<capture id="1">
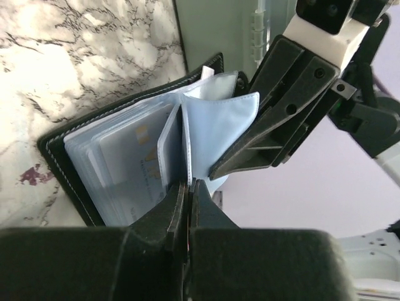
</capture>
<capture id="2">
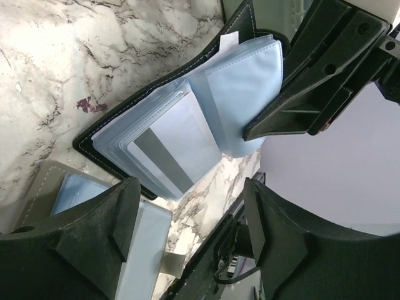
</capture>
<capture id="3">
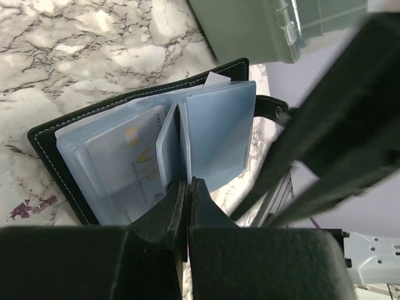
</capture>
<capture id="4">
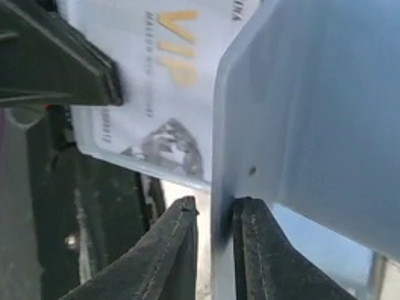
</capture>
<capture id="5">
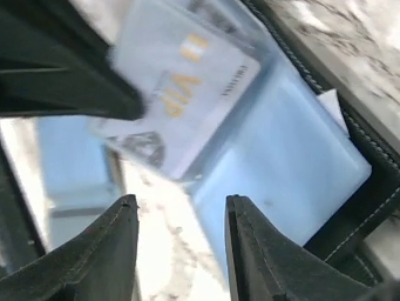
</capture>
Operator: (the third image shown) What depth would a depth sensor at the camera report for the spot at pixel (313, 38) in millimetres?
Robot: It's roughly 299 mm from the lens.
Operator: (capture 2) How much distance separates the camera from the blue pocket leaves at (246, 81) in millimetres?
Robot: Its depth is about 161 mm.
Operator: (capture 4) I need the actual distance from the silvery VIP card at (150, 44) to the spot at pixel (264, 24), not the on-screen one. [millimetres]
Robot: I'd say 55 mm.
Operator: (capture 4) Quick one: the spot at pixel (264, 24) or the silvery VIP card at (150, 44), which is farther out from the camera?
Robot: My answer is the silvery VIP card at (150, 44).
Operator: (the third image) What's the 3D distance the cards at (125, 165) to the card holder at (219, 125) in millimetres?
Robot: Just about 72 mm.
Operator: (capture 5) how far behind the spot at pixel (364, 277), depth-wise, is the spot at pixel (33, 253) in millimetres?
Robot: The spot at pixel (33, 253) is 249 mm farther back.
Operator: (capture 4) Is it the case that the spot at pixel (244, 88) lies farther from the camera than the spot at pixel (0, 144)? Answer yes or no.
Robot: no
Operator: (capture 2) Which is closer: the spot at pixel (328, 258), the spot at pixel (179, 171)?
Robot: The spot at pixel (328, 258) sits closer.
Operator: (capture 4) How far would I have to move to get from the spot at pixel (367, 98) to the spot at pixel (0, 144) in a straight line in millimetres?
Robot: That's roughly 524 mm.
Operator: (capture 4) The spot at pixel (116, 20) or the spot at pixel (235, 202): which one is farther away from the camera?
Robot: The spot at pixel (116, 20) is deeper.
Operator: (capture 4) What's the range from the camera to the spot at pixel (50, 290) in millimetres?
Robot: It's about 509 mm away.
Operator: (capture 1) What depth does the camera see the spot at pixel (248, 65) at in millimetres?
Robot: The camera is 338 mm from the spot at pixel (248, 65).
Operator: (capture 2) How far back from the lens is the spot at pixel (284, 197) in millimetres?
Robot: It's 754 mm away.
